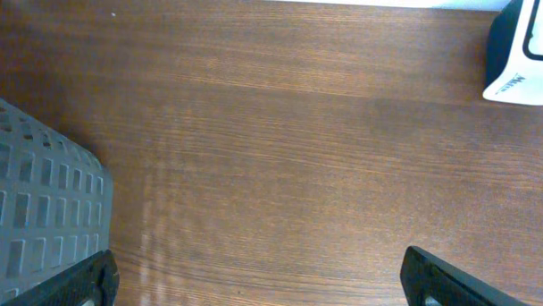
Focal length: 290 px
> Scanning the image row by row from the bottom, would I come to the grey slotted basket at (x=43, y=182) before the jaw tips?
No.
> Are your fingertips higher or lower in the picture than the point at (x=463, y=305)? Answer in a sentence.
In the picture, the fingertips appear higher than the point at (x=463, y=305).
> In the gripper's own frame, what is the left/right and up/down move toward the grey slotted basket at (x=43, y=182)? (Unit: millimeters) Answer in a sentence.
The alignment correction needed for the grey slotted basket at (x=43, y=182) in the gripper's frame is 197 millimeters left and 58 millimeters down.
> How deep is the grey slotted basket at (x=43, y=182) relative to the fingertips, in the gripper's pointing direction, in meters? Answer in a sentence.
Moving straight along its axis, the tool tip reaches the level of the grey slotted basket at (x=43, y=182) after 0.153 meters.
